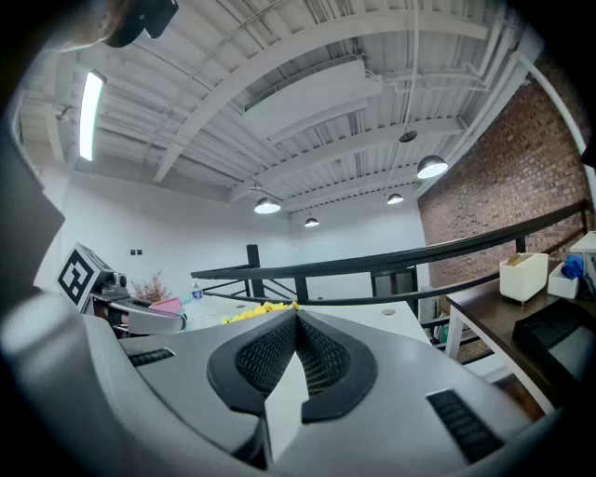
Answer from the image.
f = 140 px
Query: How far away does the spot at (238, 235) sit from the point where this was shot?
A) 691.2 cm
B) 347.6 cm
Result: B
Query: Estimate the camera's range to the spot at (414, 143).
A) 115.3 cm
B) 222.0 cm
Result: B
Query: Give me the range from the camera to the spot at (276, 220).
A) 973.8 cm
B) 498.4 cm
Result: B
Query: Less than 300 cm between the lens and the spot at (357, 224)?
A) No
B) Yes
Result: A
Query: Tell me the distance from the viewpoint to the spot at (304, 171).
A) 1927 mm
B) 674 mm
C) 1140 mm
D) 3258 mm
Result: D
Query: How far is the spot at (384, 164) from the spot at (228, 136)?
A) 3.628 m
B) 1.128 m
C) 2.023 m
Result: A
